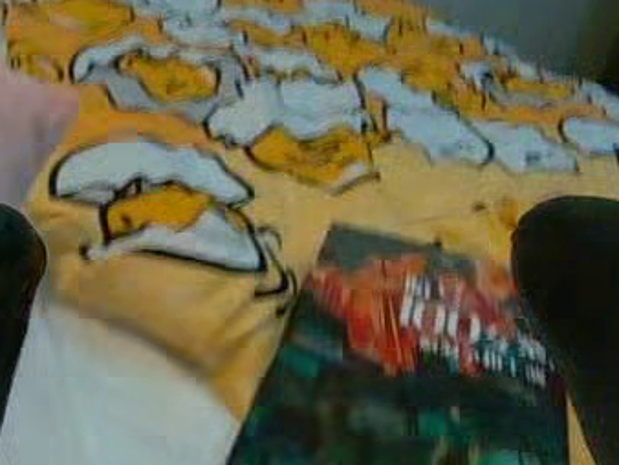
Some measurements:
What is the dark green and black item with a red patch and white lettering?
It looks like a book or booklet.

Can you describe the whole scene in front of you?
I see a yellow-orange cloth covered in white and orange shapes with black outlines, stretching into the background. A dark item that looks like a book, with red artwork and white lettering, lies at the bottom, and there is a plain white area at the lower left. My dark gripper fingers show at the left and right edges, and the picture is quite blurry.

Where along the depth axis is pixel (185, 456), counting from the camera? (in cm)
about 33 centimeters

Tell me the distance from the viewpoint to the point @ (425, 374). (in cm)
about 38 centimeters

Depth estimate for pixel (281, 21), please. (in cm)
about 96 centimeters

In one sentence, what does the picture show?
A blurry view of a dark book or booklet lying on yellow-orange fabric printed with white and orange cartoon-like shapes, with dark gripper fingers at the edges.

